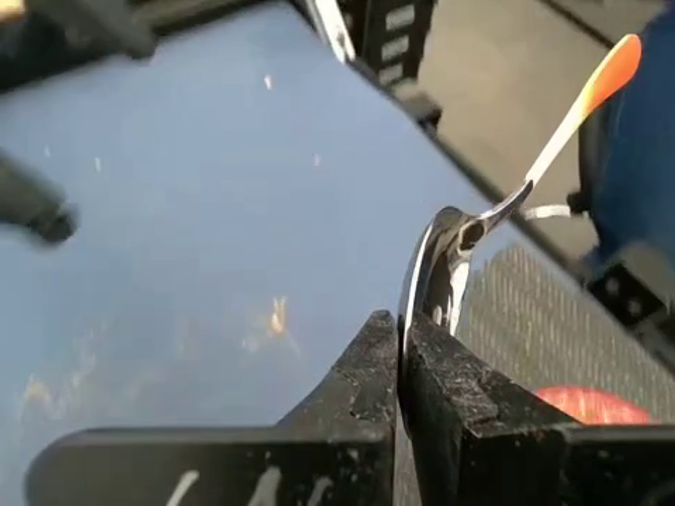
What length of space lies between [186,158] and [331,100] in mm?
136

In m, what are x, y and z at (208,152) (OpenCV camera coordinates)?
(-0.102, -0.080, 0.369)

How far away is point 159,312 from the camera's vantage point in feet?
0.979

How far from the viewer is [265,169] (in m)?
0.364

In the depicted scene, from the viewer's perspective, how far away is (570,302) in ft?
1.027

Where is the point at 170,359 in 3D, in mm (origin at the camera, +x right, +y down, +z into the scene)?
(-102, 65, 283)

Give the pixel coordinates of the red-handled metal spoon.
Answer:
(557,144)

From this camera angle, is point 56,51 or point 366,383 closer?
point 366,383

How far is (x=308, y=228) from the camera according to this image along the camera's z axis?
0.337 meters

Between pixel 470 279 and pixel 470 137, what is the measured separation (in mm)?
1262

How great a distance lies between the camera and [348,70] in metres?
0.430

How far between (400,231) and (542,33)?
187.7 centimetres

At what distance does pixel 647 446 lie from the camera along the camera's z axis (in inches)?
1.30

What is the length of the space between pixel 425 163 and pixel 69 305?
10.92 inches

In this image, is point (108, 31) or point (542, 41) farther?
point (542, 41)

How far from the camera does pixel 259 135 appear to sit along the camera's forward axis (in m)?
0.381

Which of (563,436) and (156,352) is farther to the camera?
(156,352)

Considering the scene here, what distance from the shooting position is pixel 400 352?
3.34 inches
